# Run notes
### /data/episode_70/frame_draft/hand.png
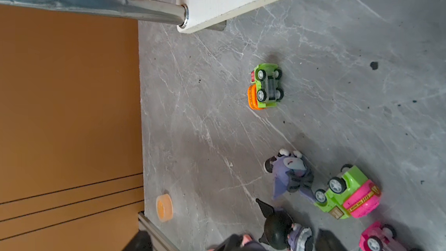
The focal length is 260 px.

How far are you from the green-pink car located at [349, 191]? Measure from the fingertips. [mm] 162 mm
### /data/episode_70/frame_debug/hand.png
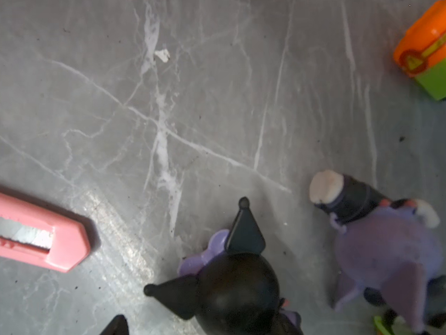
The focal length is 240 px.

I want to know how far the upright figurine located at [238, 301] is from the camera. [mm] 93 mm
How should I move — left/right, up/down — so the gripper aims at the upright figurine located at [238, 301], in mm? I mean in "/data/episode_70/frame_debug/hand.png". right by 16 mm, up by 10 mm
